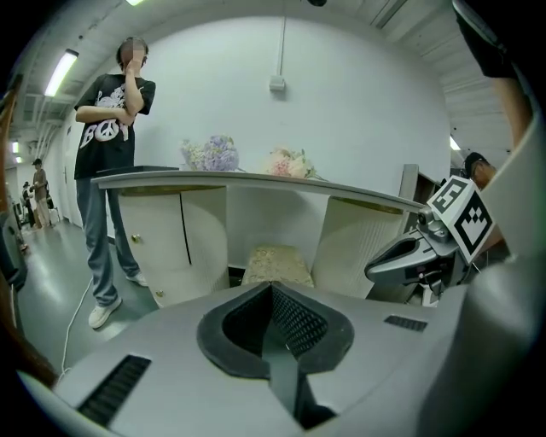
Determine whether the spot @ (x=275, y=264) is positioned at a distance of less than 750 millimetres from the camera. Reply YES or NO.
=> YES
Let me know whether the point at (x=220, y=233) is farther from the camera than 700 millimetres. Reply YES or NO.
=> NO
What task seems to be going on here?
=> Unclear, perhaps testing or operating a gripper.
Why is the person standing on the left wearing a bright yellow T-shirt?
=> The T-shirt is actually black.
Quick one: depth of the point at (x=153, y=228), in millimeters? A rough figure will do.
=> about 264 millimetres
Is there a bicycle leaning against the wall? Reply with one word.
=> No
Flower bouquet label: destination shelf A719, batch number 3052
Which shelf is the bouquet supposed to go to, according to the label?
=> The bouquet should go to shelf A719.
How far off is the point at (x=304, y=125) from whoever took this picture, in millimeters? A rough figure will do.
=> about 637 millimetres
